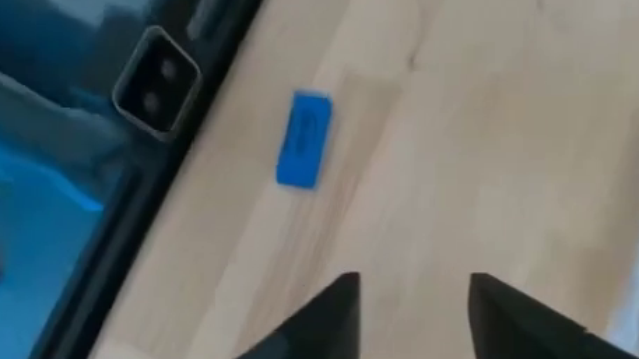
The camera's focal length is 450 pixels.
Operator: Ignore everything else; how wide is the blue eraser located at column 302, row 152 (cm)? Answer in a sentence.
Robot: My estimate is 2.2 centimeters.
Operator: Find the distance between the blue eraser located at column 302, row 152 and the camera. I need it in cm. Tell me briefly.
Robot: Maybe 23.6 centimeters.
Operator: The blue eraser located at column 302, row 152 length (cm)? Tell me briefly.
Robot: About 5.0 centimeters.
